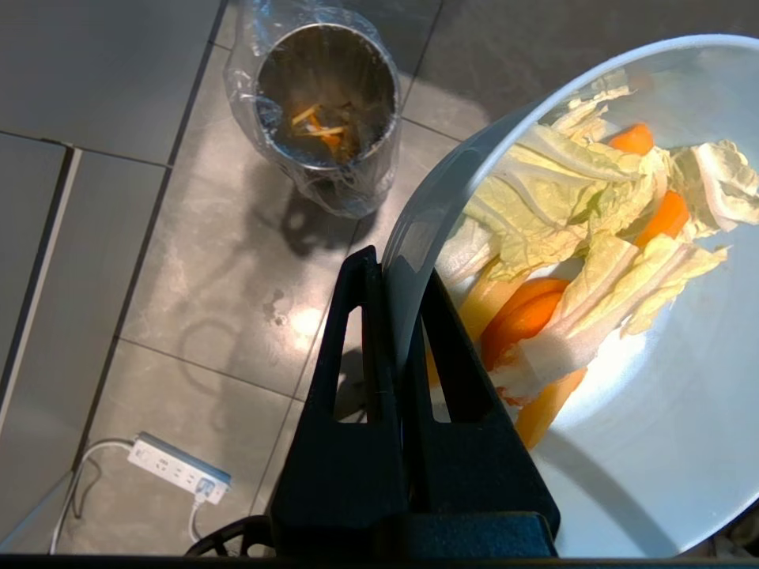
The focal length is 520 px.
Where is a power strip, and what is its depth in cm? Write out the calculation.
Location: (181, 469)
Edges: (134, 445), (226, 491)
Size in the image = √((226 − 134)² + (491 − 445)²) = 103 px
Physical size ≈ 21.2 cm
Depth = focal length × physical size ÷ size in the image = 520 × 21.2 ÷ 103 = 107.0 cm
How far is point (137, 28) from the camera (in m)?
0.595
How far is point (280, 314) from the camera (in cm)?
103.7
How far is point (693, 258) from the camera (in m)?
0.119
